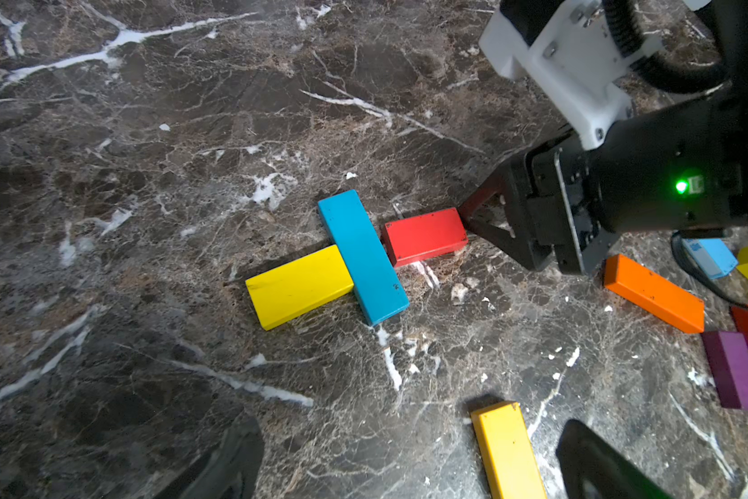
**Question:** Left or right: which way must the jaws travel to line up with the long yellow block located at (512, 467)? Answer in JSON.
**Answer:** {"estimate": "right"}

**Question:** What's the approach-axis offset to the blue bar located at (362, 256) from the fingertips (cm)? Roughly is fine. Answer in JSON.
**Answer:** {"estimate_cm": 12}

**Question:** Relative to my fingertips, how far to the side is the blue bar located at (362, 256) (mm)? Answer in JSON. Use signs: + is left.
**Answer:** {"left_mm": 28}

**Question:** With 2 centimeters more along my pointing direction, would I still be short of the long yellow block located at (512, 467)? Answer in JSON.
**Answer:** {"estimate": true}

